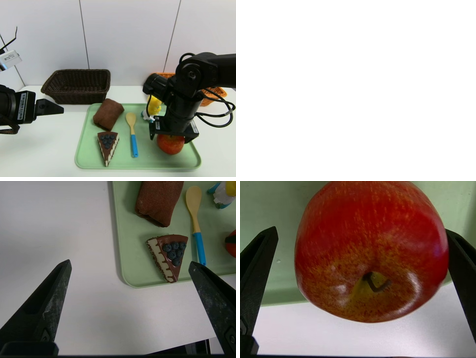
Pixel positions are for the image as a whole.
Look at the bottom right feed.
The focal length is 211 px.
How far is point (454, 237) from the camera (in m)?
0.104
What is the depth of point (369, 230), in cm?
7.9
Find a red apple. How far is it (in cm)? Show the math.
Location: (370, 246)
Edge pixels: (295, 246), (447, 246)
Span in pixels = 447 - 295 = 152 px
Real span ≈ 6.3 cm
Depth = focal length · real span / span in pixels = 211 · 6.3 / 152 = 8.7 cm
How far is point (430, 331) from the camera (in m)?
0.238
